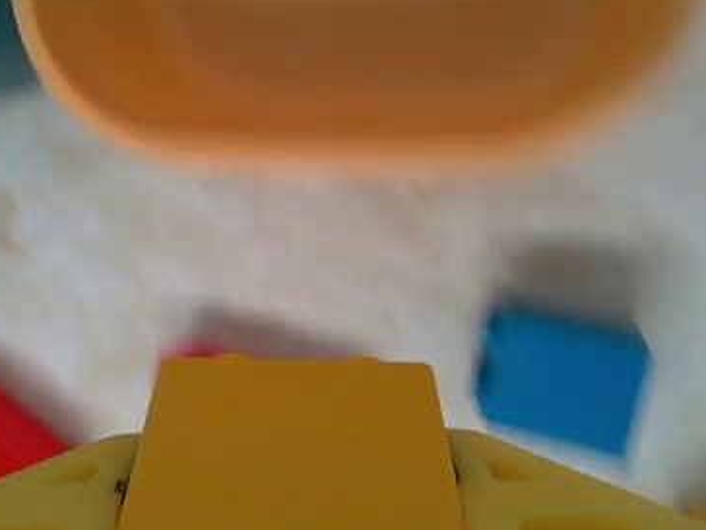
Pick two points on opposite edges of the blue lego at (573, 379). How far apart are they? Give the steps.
Real span ≈ 4.0 cm
Edges: (484, 357), (638, 396)
Span in the image = sqrt((638 - 484)^2 + (396 - 357)^2) = 159 px
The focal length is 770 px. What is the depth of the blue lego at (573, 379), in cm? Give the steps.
Distance = focal length * real span / span in the image = 770 * 4.0 / 159 = 19.4 cm
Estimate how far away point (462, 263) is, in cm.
23.7
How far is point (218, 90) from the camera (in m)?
0.247
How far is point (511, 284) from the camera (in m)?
0.234
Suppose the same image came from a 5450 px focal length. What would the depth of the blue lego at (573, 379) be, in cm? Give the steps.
Distance = focal length * real span / span in the image = 5450 * 4.0 / 159 = 137.1 cm
